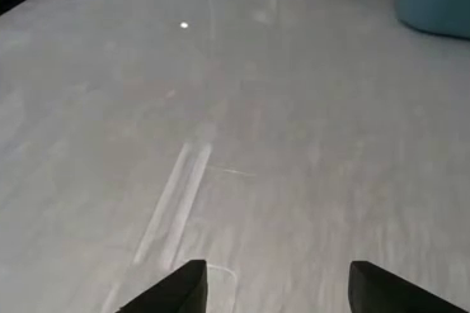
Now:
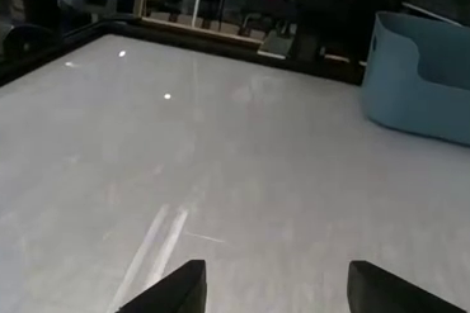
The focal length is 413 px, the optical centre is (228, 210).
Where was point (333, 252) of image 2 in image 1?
[365, 172]
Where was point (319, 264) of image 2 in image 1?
[350, 185]
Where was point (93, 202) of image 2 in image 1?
[105, 131]
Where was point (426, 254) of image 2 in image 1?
[468, 170]
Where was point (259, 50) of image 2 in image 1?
out of view
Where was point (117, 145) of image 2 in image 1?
[127, 70]
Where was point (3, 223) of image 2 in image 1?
[14, 158]
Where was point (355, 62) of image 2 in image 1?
out of view
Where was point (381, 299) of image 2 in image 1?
on the gripper
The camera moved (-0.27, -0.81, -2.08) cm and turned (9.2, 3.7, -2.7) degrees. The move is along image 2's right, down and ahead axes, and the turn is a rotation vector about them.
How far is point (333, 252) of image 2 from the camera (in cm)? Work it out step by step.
In image 1: (365, 172)
Lens distortion: small
Corrected for the turn = (365, 172) rotated by (-9.2, -3.7, 2.7) degrees = (336, 244)
Shift in y = 244 - 252 = -8 px, too small to triangulate
Depth by eye ~ 33.6 cm
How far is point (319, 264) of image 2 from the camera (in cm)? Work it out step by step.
In image 1: (350, 185)
Lens distortion: small
Corrected for the turn = (350, 185) rotated by (-9.2, -3.7, 2.7) degrees = (321, 256)
Shift in y = 256 - 264 = -8 px, too small to triangulate
Depth by eye ~ 32.2 cm
